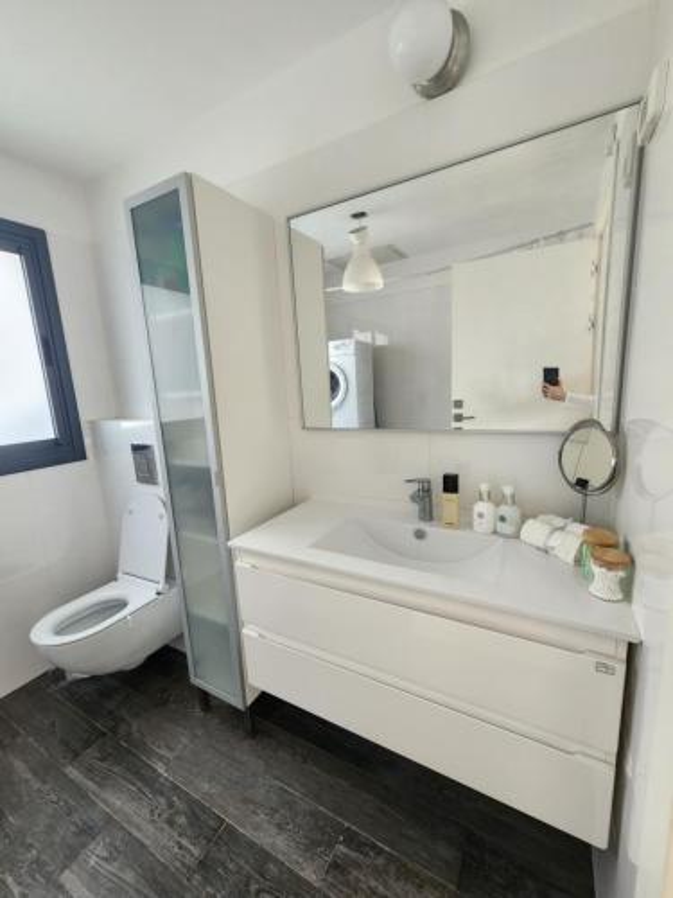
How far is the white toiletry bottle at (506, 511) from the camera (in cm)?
118.2
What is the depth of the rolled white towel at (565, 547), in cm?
102.4
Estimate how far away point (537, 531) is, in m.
1.10
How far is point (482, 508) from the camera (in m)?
1.21
